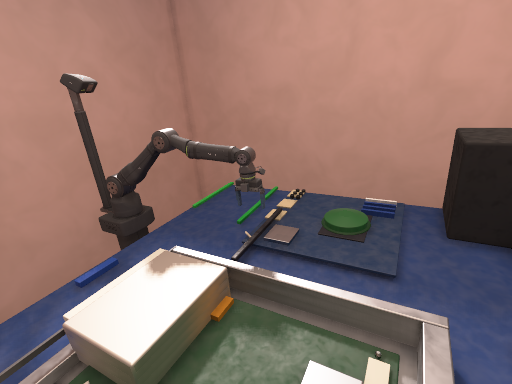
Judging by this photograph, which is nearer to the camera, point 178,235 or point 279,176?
point 178,235

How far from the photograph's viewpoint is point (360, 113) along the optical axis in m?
2.475

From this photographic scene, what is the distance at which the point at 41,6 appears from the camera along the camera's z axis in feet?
6.531

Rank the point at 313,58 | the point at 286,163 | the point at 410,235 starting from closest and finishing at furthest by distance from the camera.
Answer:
1. the point at 410,235
2. the point at 313,58
3. the point at 286,163

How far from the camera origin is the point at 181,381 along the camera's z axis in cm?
70.5

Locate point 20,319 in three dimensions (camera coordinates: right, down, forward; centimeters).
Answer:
(-85.6, 46.3, 101.3)

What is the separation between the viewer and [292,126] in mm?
2820

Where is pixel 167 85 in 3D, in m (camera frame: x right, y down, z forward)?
(-0.972, -1.170, 3.064)

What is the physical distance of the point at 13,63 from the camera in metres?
1.888

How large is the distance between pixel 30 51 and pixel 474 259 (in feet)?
9.476

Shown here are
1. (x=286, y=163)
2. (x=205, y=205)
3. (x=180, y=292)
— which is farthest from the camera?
(x=286, y=163)

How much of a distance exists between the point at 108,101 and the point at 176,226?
160.5 centimetres

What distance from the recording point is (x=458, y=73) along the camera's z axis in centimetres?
205.9

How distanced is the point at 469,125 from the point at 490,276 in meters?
1.594

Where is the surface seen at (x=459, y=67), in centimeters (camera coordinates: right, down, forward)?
(149.1, -91.2, 204.4)

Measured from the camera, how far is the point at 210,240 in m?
1.420

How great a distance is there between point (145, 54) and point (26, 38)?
102.3 centimetres

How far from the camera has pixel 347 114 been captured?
99.59 inches

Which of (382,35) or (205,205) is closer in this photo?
(205,205)

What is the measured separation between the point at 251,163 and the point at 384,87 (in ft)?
5.681

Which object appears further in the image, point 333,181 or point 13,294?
point 333,181

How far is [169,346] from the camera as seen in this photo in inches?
28.71

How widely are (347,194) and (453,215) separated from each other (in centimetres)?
159.8
